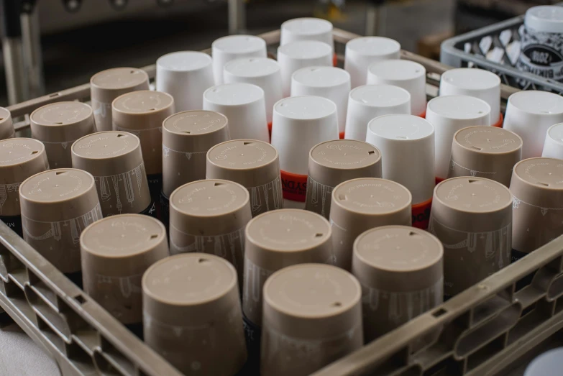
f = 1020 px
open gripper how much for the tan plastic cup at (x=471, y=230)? It's about 85 mm across.
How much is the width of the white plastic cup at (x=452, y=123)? I'd put it at 80 mm.
